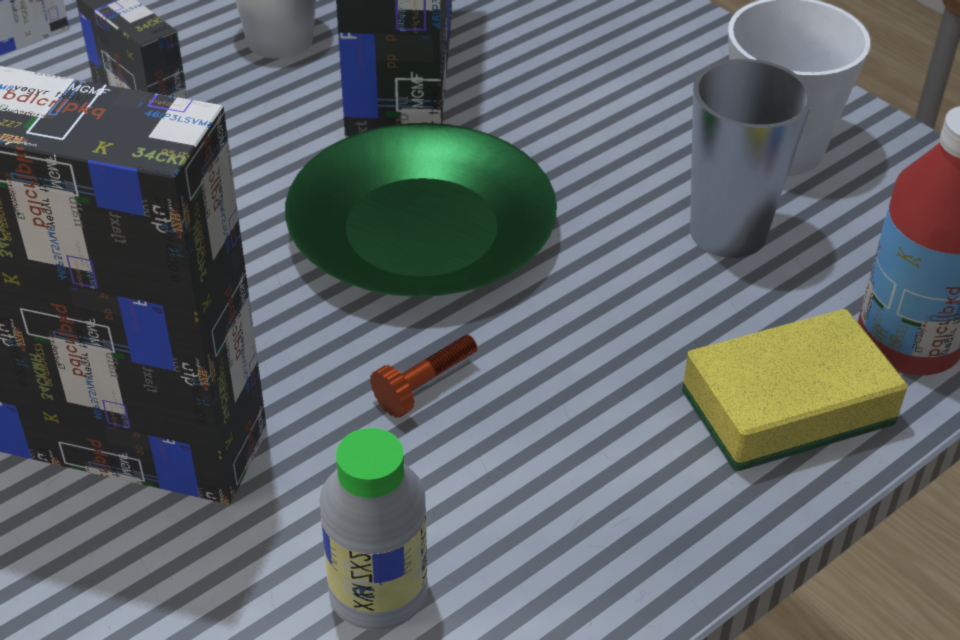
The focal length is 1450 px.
Quick one: depth of the plate at [420, 209]?
a: 641 mm b: 1874 mm c: 917 mm d: 1311 mm
c
What's the camera depth reading for the bolt at [403, 384]?
a: 384 mm b: 778 mm c: 1577 mm
b
So how far away from us is the box at [131, 47] in this picture?
a: 489 mm b: 260 mm c: 921 mm d: 1735 mm
c
